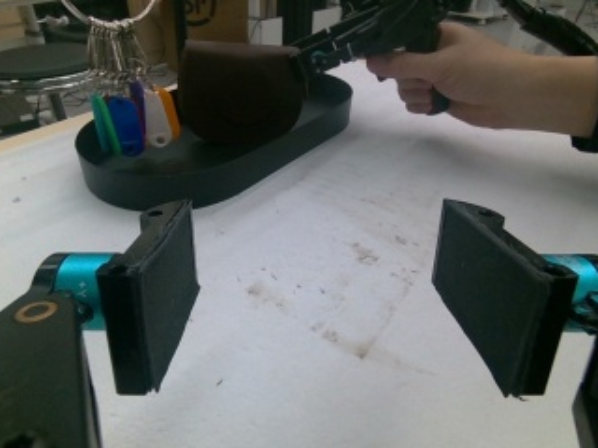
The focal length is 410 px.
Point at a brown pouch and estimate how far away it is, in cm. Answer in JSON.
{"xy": [240, 88], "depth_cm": 33.3}
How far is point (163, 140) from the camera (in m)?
0.345
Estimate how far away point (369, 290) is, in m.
0.236
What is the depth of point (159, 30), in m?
2.573
